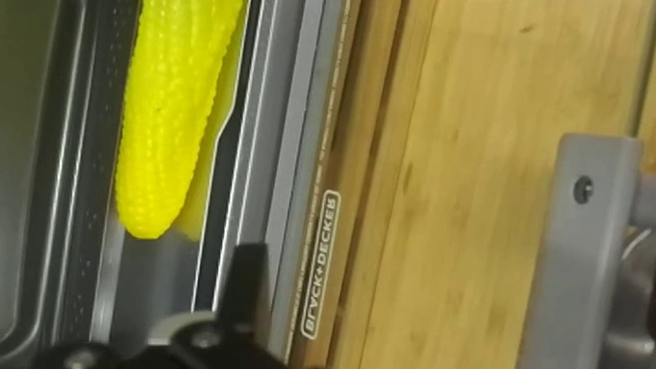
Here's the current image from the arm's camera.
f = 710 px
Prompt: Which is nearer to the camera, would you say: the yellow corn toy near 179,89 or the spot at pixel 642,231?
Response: The spot at pixel 642,231

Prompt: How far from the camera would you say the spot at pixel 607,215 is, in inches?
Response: Approx. 6.7 in

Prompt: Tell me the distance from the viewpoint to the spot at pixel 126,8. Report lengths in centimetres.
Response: Approx. 41.7 cm

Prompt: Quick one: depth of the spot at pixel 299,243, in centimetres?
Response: Approx. 33.8 cm

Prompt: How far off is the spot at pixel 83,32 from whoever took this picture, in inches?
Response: Approx. 19.8 in

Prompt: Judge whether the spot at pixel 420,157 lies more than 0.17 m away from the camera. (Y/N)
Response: Y

